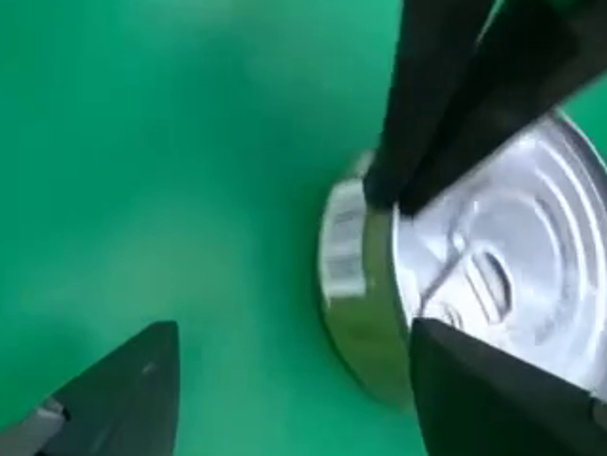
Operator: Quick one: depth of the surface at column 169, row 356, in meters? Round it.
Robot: Close to 0.09 meters.
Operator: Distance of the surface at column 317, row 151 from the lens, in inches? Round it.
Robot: That's 7 inches.
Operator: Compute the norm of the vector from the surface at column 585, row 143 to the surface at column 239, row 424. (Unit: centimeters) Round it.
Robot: Around 12 centimeters, point to point.
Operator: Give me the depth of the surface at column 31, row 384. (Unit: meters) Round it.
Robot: The camera is 0.12 meters from the surface at column 31, row 384.
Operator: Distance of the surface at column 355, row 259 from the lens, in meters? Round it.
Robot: Estimated at 0.15 meters.
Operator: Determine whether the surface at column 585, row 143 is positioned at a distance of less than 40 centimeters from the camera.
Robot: yes
